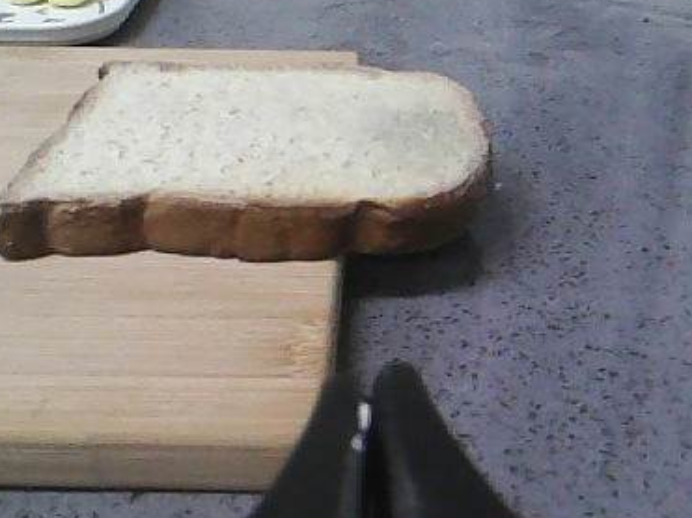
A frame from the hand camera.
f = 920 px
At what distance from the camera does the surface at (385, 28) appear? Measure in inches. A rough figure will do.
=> 19 inches
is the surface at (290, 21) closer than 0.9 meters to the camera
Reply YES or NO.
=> YES
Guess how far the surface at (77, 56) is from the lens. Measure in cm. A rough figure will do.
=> 39 centimeters
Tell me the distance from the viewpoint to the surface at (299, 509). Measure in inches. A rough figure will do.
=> 3 inches
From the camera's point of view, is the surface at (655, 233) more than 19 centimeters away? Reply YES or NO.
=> YES
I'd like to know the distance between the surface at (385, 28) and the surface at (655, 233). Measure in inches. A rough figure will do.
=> 9 inches
